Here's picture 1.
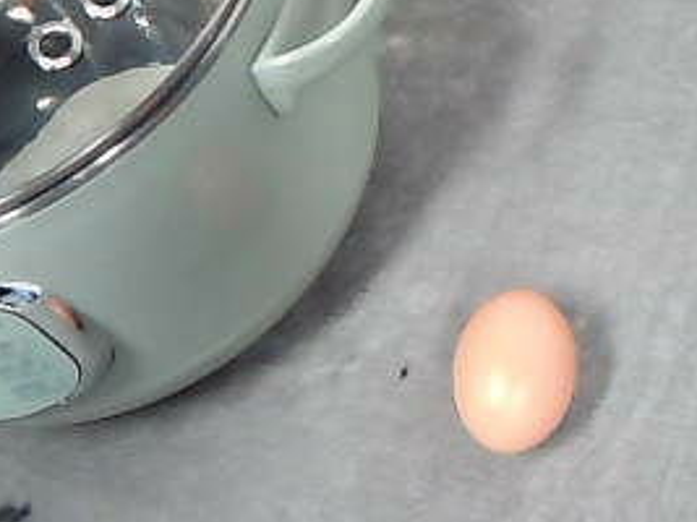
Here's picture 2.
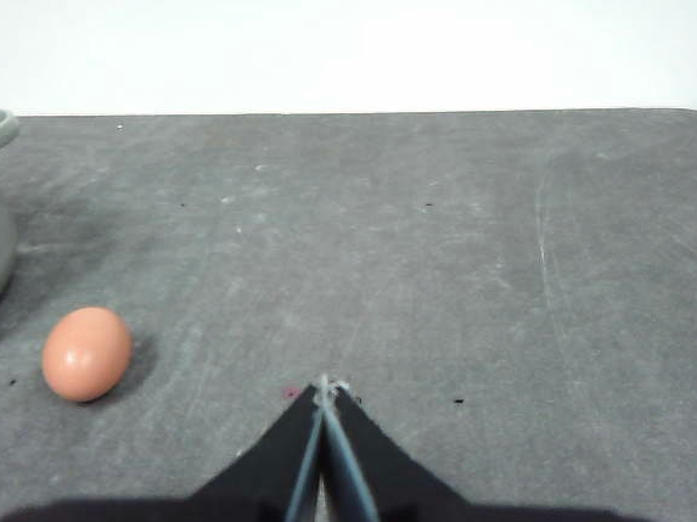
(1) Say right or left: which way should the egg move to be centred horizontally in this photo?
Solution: right
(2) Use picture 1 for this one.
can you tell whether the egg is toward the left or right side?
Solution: right
